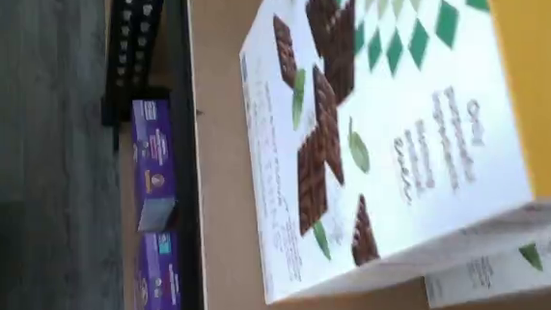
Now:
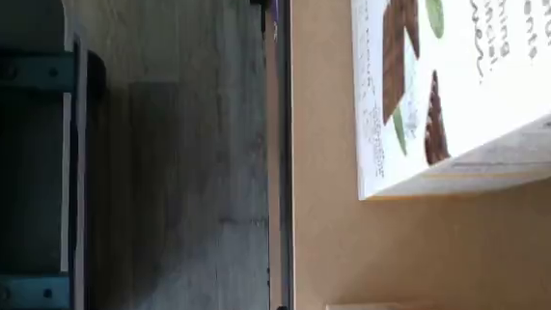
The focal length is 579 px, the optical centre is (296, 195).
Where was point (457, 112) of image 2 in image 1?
[388, 225]
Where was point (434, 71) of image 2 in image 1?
[361, 195]
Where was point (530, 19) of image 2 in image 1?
[451, 166]
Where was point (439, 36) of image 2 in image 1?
[365, 171]
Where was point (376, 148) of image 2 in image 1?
[291, 256]
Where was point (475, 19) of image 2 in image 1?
[401, 162]
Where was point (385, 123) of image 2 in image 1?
[303, 234]
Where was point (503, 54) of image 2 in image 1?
[429, 186]
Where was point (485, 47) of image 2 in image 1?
[412, 181]
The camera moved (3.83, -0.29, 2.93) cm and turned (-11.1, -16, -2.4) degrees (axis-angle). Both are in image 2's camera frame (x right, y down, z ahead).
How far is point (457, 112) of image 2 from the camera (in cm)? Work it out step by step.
Match in image 1: (388, 225)
Lens distortion: small
With the camera's turn undone = (388, 225) rotated by (11.1, 16, 2.4) degrees = (569, 117)
Disparity in x = 569 - 457 = 112 px
Pixels from centre = 569 - 296 = 273 px
Depth = (focal length · move right - pixels from centre · move ahead) / disparity = (579 · 3.83 - 273 · 2.93) / 112 = (2217.57 - 799.89) / 112 = 1417.68 / 112 = 12.7 cm
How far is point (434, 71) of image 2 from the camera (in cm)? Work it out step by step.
Match in image 1: (361, 195)
Lens distortion: small
With the camera's turn undone = (361, 195) rotated by (11.1, 16, 2.4) degrees = (541, 83)
Disparity in x = 541 - 434 = 107 px
Pixels from centre = 541 - 296 = 245 px
Depth = (focal length · move right - pixels from centre · move ahead) / disparity = (579 · 3.83 - 245 · 2.93) / 107 = (2217.57 - 717.85) / 107 = 1499.72 / 107 = 14.0 cm
